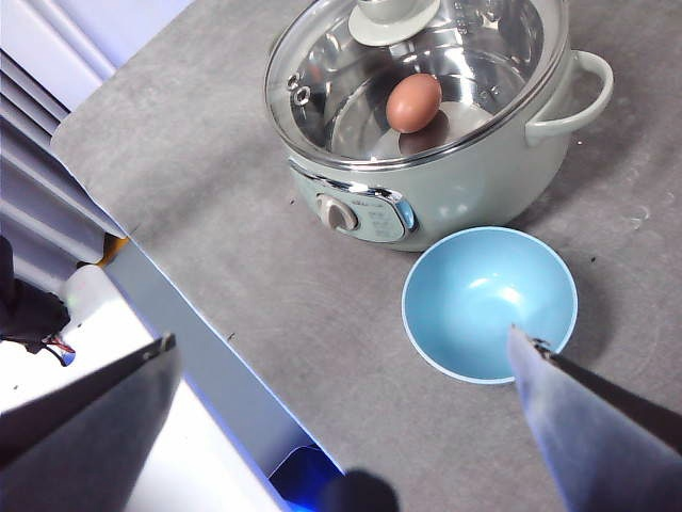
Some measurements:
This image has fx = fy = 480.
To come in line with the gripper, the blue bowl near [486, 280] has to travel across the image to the left.
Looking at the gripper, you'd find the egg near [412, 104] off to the right in this shot.
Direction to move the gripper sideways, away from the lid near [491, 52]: left.
